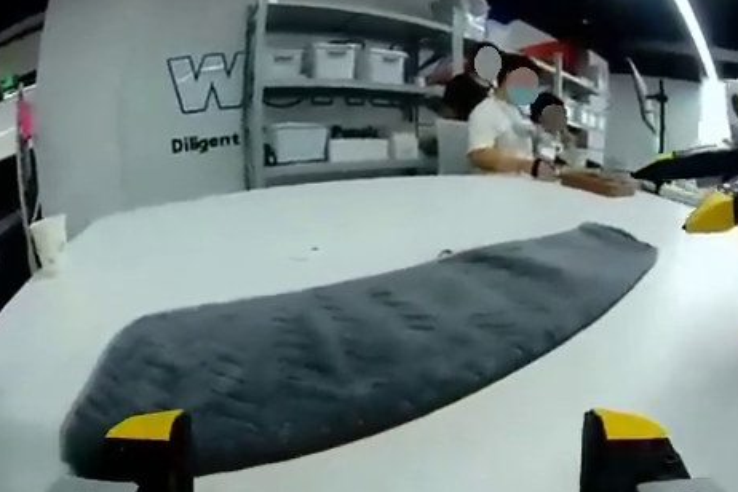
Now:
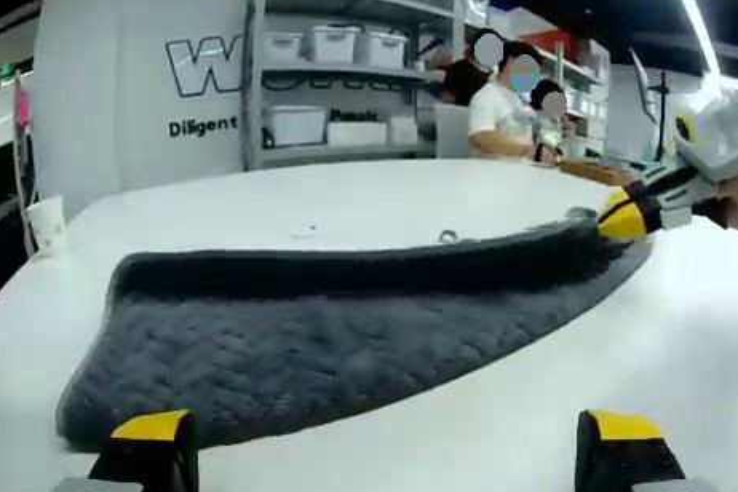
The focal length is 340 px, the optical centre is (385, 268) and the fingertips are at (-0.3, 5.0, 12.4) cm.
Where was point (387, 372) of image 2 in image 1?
[387, 398]
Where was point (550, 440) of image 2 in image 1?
[551, 455]
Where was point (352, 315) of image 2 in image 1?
[352, 341]
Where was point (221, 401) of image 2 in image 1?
[222, 428]
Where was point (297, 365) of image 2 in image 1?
[298, 391]
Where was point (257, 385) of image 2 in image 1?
[258, 412]
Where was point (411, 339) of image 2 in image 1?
[411, 364]
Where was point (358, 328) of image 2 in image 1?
[358, 354]
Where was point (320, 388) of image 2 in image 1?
[321, 415]
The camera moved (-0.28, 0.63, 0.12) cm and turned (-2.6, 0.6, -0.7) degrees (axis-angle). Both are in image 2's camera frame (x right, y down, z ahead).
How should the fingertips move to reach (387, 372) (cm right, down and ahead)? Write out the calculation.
In image 1: (387, 398)
Lens distortion: small
Without the rotation = (387, 398) rotated by (2.6, -0.6, 0.7) degrees = (382, 381)
Disparity in y = 381 − 372 = 9 px, too small to triangulate
Depth by eye ≈ 18.5 cm
Right of the camera ≈ 0.1 cm
Down from the camera ≈ 5.9 cm
From the fingertips = (right, down, depth) − fingertips = (0.1, 5.9, 18.5) − (-0.3, 5.0, 12.4) = (0.4, 0.9, 6.1) cm
Is that point where the fingertips would close? no
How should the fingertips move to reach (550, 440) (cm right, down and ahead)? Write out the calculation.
In image 1: (551, 455)
Lens distortion: too large to triangulate
Depth by eye ≈ 14.7 cm
Right of the camera ≈ 8.7 cm
Down from the camera ≈ 9.0 cm
From the fingertips = (right, down, depth) − fingertips = (8.7, 9.0, 14.7) − (-0.3, 5.0, 12.4) = (9.0, 4.0, 2.3) cm
Is that point where the fingertips would close? no
